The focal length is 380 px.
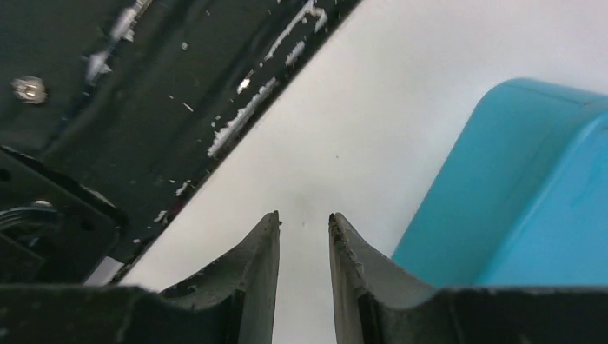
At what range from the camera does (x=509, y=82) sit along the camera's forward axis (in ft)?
0.57

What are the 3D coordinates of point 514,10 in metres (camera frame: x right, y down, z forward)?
(0.093, -0.071, 0.165)

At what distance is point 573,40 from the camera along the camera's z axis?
0.17 m

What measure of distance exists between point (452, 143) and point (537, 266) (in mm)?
73

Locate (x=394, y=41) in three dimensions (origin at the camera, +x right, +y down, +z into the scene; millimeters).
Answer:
(40, -58, 166)

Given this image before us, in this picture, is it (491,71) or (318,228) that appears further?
(318,228)

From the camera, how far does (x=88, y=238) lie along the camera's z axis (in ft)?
0.60

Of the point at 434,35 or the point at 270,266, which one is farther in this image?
the point at 434,35

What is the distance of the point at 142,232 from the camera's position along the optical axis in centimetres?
19.1

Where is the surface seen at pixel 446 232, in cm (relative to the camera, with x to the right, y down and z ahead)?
(6.3, 2.7, 16.4)

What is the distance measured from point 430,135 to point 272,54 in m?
0.09

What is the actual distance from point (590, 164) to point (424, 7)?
9.0 cm

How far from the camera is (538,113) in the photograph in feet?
0.45

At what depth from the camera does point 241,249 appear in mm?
102

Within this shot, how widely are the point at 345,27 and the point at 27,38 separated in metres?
0.13

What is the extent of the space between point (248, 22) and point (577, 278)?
0.16 meters

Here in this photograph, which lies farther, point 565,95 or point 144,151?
point 144,151

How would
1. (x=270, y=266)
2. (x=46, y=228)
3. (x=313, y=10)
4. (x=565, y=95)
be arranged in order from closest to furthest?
(x=270, y=266)
(x=565, y=95)
(x=313, y=10)
(x=46, y=228)

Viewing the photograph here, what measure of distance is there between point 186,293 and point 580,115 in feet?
0.42

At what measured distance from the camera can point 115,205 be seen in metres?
0.18

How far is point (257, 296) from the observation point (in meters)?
0.08

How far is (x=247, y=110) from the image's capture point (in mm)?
172

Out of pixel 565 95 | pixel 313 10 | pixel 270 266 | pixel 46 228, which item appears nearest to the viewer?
pixel 270 266
